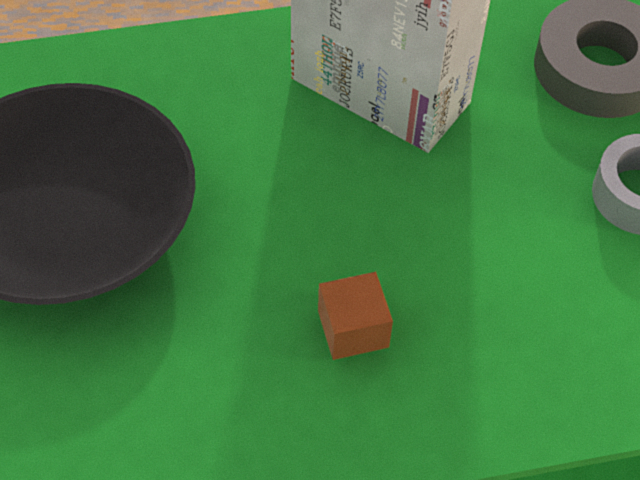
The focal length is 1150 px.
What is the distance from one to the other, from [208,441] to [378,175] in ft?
0.531

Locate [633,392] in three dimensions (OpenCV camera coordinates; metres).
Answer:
(0.138, 0.067, 0.506)

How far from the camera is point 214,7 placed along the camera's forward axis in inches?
91.64

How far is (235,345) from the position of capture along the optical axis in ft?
1.689

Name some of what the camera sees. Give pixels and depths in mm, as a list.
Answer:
- block [354,315]: 494 mm

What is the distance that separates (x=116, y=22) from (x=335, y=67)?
180.9 centimetres

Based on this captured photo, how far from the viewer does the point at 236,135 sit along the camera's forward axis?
582 millimetres

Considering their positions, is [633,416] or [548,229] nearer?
[633,416]

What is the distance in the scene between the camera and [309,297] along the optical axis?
529 mm

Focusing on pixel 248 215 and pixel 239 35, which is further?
pixel 239 35

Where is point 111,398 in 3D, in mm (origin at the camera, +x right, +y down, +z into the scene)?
(-90, 69, 499)

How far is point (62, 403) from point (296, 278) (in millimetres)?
119

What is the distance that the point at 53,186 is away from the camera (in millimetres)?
557

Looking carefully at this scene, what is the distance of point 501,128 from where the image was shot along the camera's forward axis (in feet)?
1.929

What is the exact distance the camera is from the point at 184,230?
1.801 ft

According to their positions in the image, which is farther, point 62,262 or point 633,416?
point 62,262

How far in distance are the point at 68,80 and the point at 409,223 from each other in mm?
195

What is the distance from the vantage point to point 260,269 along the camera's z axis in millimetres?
537
